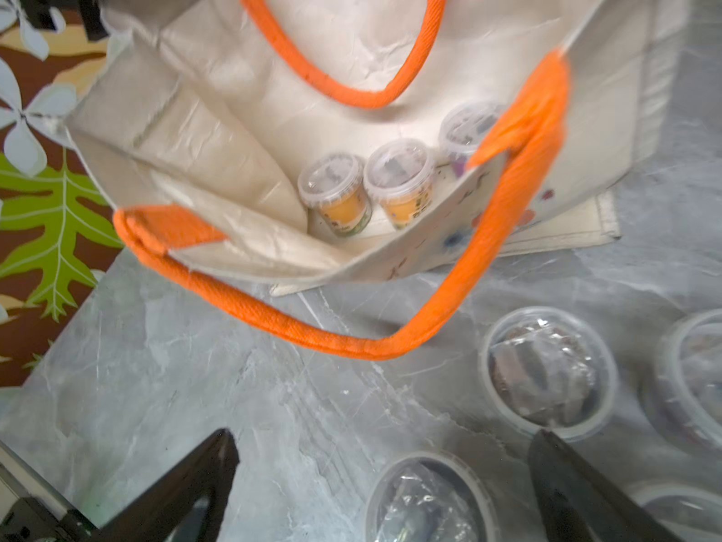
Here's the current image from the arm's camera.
Gripper direction (vertical, image) to get away from the orange handle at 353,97: down.
Looking at the canvas bag at 205,118, you'd find the gripper off to the right in this shot.
Left/right direction to push the canvas bag at 205,118 to the orange handle: right.
